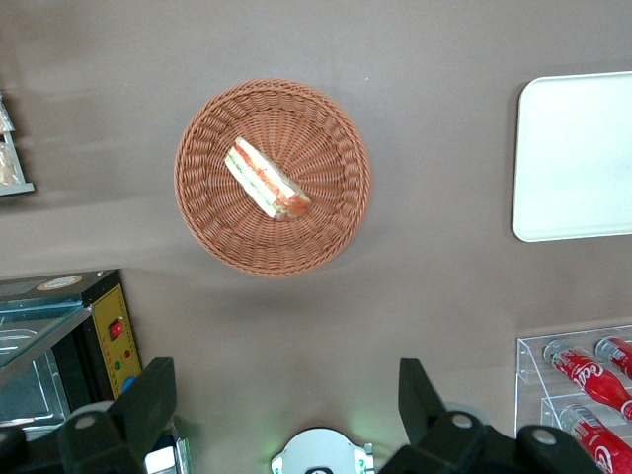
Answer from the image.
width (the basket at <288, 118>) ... 29 cm
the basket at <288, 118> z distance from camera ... 59 cm
